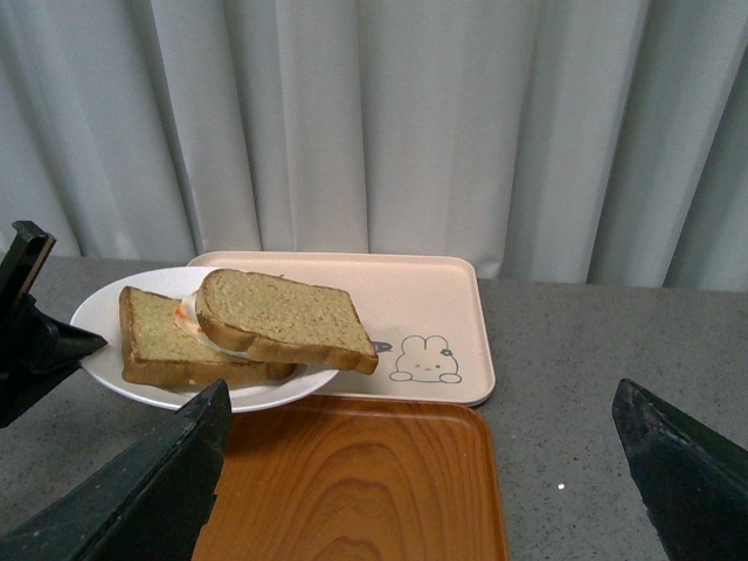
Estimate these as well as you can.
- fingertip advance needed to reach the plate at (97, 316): 25 cm
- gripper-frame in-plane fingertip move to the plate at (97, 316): 24 cm left / 15 cm down
